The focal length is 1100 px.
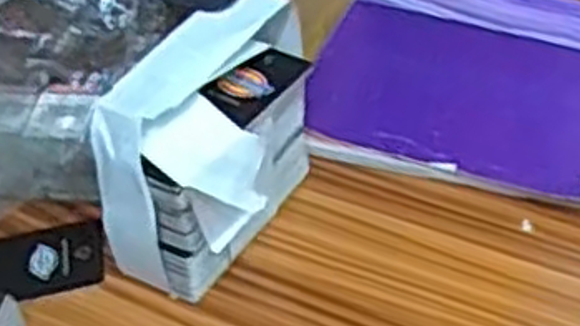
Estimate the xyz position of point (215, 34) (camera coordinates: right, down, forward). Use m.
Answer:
(-0.037, -0.064, 0.549)

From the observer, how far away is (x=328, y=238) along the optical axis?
586 millimetres

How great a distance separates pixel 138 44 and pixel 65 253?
0.13 m

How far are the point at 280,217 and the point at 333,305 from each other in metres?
0.07

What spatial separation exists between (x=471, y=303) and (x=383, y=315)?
1.76 inches

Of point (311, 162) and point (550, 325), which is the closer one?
point (550, 325)

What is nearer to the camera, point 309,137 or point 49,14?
point 49,14

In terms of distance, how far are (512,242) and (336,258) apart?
0.09m

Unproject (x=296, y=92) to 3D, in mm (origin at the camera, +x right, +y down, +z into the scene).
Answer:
(4, -37, 581)

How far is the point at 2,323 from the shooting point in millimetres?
528

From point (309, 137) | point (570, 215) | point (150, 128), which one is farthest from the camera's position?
point (309, 137)

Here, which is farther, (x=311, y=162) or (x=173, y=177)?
(x=311, y=162)

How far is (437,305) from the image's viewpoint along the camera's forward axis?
1.793 feet

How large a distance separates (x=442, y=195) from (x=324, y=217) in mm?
65

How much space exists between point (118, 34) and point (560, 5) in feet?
0.91

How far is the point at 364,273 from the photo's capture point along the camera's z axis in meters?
0.57

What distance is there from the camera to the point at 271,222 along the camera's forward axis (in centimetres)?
59.5

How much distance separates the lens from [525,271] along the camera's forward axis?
0.55 m

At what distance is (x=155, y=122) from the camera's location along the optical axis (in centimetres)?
51.3

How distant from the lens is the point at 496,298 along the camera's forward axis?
1.780 feet

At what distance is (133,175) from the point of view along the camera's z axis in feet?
1.72

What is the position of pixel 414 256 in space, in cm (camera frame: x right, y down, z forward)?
(6.5, 4.9, 57.0)

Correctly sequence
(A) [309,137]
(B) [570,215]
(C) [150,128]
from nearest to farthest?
(C) [150,128] → (B) [570,215] → (A) [309,137]
